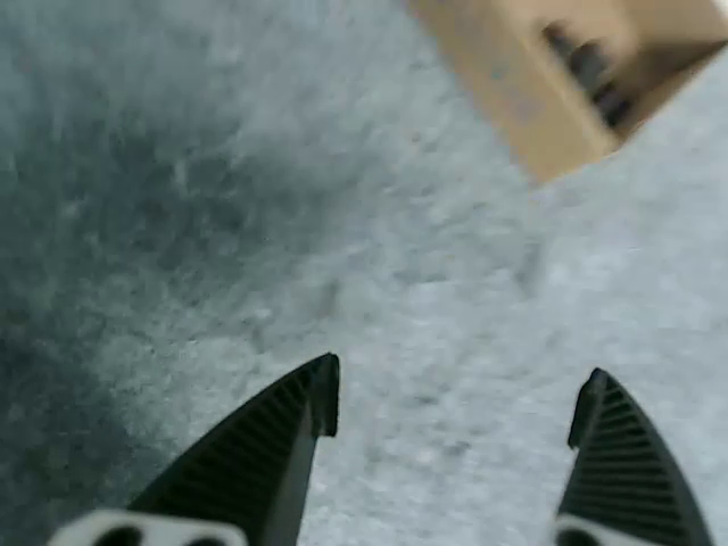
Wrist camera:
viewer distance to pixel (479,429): 22.8 cm
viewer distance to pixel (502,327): 24.1 cm
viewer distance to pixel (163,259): 19.0 cm
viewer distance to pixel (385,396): 21.4 cm
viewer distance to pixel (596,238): 27.2 cm
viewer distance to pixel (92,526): 6.9 cm
